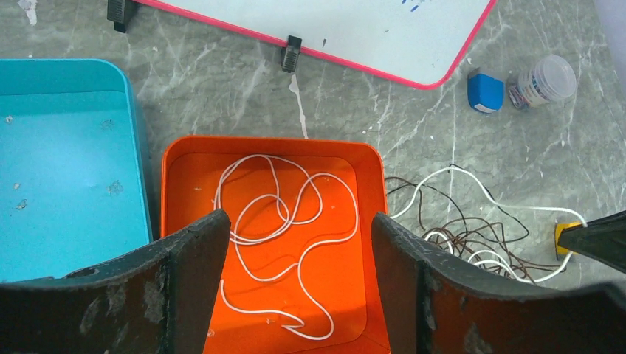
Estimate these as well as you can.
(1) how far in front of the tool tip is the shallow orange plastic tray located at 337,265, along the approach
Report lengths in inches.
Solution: around 2.1 inches
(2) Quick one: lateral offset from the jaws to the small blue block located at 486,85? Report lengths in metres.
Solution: right by 0.227 metres
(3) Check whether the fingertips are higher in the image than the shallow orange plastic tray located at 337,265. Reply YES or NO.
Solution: YES
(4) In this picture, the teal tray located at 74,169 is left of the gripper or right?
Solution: left
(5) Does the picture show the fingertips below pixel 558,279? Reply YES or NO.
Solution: NO
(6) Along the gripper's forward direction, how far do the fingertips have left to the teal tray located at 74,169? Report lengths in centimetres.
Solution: around 8.5 centimetres
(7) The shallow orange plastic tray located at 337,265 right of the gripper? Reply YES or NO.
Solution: YES
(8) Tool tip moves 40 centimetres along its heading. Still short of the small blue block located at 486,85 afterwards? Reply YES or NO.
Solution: NO
